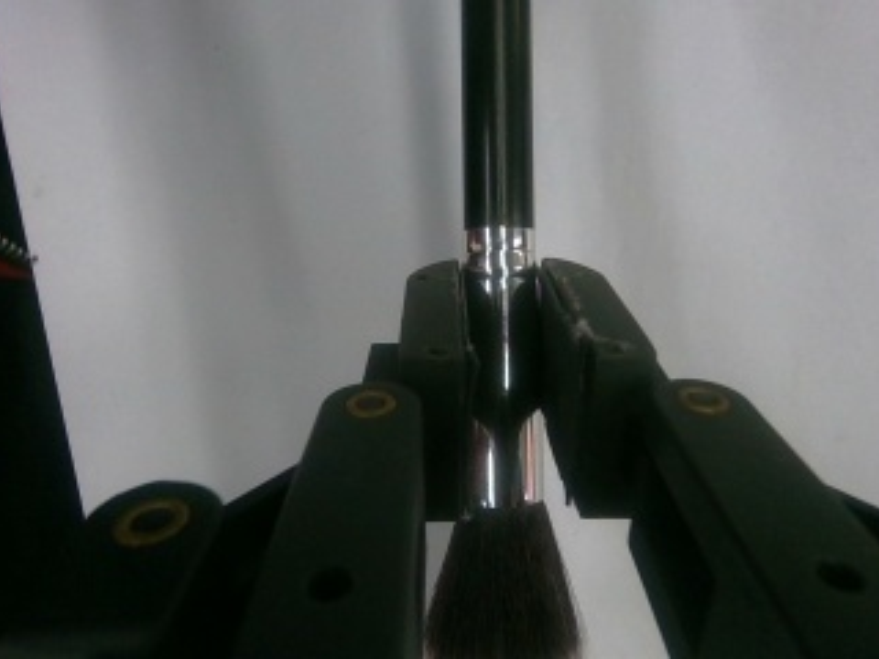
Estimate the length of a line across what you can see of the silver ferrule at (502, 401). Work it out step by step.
Real span ~ 4.1 cm
Endpoints: (500, 228), (504, 506)
Span in the image = sqrt((504 - 500)**2 + (506 - 228)**2) = 278 px
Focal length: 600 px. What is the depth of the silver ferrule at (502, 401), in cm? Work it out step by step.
Distance from the camera = focal length * real span / span in the image = 600 * 4.1 / 278 = 8.8 cm
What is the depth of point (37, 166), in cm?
17.5
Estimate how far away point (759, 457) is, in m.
0.062
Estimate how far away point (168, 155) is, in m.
0.172
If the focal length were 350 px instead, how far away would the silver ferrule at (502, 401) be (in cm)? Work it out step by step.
Distance from the camera = focal length * real span / span in the image = 350 * 4.1 / 278 = 5.2 cm
